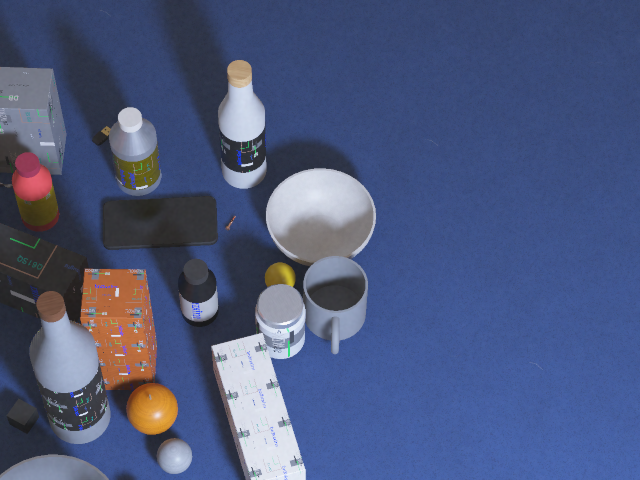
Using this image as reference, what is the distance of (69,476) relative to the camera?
2.071 m

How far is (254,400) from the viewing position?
6.860 feet

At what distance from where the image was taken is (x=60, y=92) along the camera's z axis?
7.856 feet

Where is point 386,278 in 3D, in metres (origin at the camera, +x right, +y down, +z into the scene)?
(0.086, 0.050, 2.256)

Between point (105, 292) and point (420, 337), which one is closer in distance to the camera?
point (105, 292)

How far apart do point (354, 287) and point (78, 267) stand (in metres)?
0.353

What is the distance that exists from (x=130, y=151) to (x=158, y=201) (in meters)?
0.102

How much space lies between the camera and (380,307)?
2.235m

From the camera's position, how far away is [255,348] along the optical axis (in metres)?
2.125

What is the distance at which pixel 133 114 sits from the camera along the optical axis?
7.241ft

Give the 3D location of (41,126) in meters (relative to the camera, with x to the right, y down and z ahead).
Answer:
(-0.357, -0.146, 2.226)

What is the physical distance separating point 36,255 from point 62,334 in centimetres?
25.3

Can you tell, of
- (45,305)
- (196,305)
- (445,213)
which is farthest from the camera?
(445,213)

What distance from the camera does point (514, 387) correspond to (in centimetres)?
218.2

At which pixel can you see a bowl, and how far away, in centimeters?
[320, 216], 229.7 centimeters

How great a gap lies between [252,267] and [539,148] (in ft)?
1.408

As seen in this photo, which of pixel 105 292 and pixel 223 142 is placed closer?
pixel 105 292

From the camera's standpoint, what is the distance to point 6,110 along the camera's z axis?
7.209ft

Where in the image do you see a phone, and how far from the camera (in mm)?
(160, 223), 2283 mm
